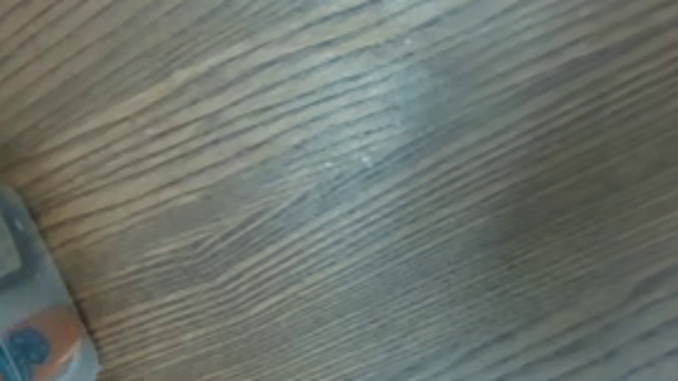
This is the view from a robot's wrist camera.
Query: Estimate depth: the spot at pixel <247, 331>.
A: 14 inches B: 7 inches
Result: A: 14 inches
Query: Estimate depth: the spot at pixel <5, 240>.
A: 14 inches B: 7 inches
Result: A: 14 inches
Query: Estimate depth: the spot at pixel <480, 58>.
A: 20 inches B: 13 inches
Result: B: 13 inches
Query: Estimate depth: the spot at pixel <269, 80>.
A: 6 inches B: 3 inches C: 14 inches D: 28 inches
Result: C: 14 inches
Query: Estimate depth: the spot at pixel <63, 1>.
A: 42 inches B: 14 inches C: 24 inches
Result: B: 14 inches
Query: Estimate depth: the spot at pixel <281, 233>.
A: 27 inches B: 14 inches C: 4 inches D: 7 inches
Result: B: 14 inches
